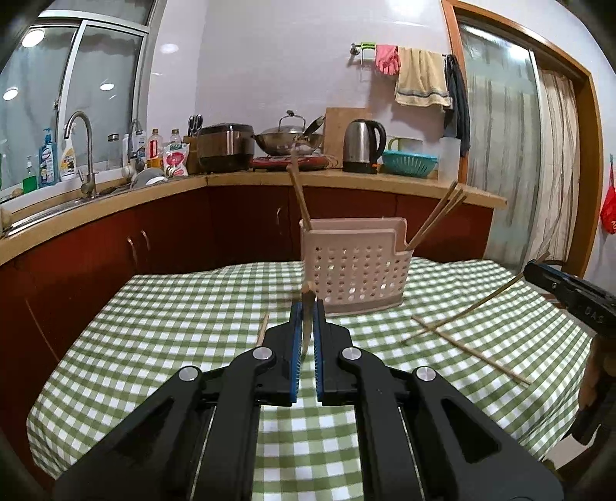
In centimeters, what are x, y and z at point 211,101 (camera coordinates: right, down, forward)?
(-65.8, -100.5, 128.5)

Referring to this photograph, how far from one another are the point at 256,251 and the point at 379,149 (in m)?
0.626

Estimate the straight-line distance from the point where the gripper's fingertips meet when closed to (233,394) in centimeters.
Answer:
7.9

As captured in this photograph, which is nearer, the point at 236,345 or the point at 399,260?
the point at 236,345

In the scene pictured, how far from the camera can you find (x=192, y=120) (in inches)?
39.36

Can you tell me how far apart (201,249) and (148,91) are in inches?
41.13

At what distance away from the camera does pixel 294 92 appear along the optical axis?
45.40 inches

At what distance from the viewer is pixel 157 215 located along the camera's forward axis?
64.6 centimetres

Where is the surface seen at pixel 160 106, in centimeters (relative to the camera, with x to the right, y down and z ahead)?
(-90.0, -86.9, 104.6)

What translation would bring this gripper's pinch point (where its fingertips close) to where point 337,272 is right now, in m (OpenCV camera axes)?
(0.044, -0.001, 0.216)

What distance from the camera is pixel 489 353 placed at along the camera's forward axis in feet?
0.846

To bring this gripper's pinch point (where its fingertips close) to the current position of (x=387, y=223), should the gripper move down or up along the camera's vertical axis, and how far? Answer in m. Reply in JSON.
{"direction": "up", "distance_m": 0.080}

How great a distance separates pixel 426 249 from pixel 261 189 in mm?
616

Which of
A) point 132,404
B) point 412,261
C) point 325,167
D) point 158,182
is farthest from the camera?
point 325,167

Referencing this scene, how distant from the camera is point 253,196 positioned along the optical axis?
84.0 cm

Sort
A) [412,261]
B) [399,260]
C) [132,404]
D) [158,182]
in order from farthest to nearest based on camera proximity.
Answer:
1. [158,182]
2. [412,261]
3. [399,260]
4. [132,404]

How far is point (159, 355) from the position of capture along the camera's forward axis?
264 millimetres

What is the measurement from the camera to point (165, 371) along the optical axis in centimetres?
23.9

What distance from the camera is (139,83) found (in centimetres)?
89.6

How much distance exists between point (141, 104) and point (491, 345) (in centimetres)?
176.8

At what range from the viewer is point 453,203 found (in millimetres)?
302

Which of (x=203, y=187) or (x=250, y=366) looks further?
(x=203, y=187)

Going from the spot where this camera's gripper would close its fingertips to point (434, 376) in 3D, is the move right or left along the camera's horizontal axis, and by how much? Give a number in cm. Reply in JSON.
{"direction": "right", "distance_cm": 4.0}

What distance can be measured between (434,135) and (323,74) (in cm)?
70.1

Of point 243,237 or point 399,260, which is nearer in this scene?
point 399,260

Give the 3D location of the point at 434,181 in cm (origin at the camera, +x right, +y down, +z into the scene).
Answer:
(52.8, -28.5, 86.7)

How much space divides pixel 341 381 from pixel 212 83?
1.781 meters
